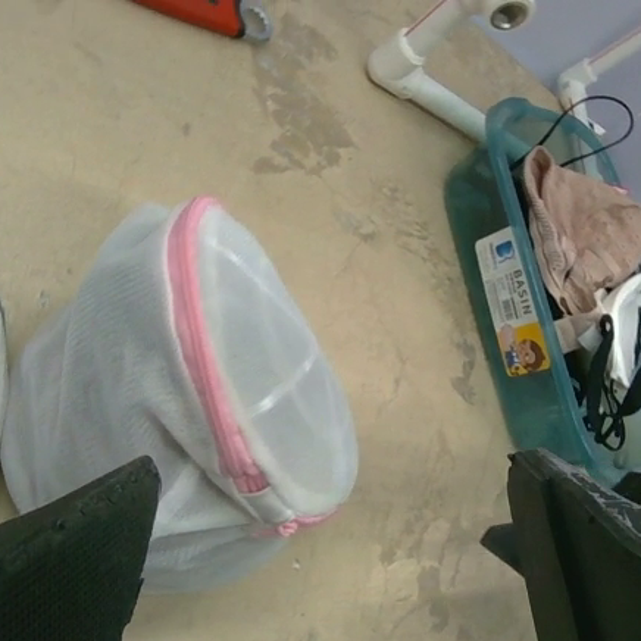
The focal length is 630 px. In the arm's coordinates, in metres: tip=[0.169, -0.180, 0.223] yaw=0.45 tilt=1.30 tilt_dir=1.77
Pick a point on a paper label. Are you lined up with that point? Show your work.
Paper label: pixel (512, 308)
Going straight down, the gripper lands at: (46, 533)
Offset right in the image ≈ 0.322 m
Offset up in the image ≈ 0.207 m
Image right, in the arm's axes = (cos(yaw), sin(yaw)) = (cos(0.45), sin(0.45)) = (0.900, 0.435)
Image up, in the arm's axes = (-sin(yaw), cos(yaw)) = (-0.435, 0.900)
Move = offset right · image right + offset up · image up = 0.322 · (0.900, 0.435) + 0.207 · (-0.435, 0.900) = (0.200, 0.326) m
Target = tip + move = (0.169, -0.180) + (0.200, 0.326) = (0.369, 0.146) m
Length of the move = √(0.200² + 0.326²) = 0.382 m
Lined up (within 0.02 m)? 0.382 ≥ 0.02, so no
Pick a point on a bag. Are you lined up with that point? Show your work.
Bag: pixel (174, 371)
Going straight down, the gripper lands at: (46, 533)
Offset right in the image ≈ -0.005 m (measured parallel to the ground, though from here the point appears right of the landing spot)
Offset up in the image ≈ 0.046 m
Image right, in the arm's axes = (cos(yaw), sin(yaw)) = (cos(0.45), sin(0.45)) = (0.900, 0.435)
Image up, in the arm's axes = (-sin(yaw), cos(yaw)) = (-0.435, 0.900)
Move = offset right · image right + offset up · image up = -0.005 · (0.900, 0.435) + 0.046 · (-0.435, 0.900) = (-0.025, 0.039) m
Target = tip + move = (0.169, -0.180) + (-0.025, 0.039) = (0.144, -0.141) m
Length of the move = √((-0.025)² + 0.039²) = 0.046 m
Lined up (within 0.02 m)? 0.046 ≥ 0.02, so no
